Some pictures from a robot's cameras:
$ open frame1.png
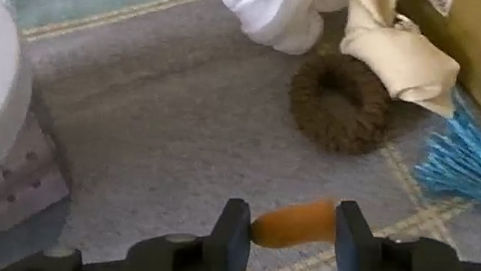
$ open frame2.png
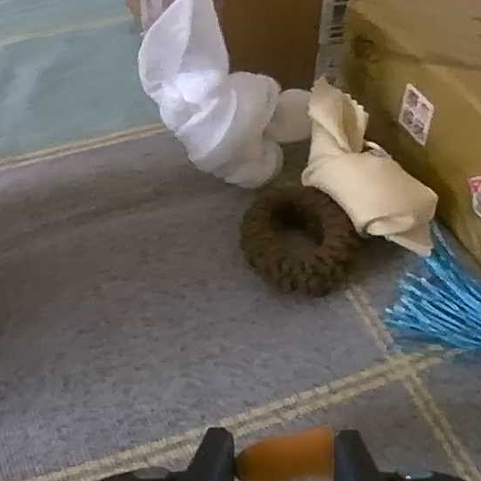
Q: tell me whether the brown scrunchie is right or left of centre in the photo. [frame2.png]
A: right
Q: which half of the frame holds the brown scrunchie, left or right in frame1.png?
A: right
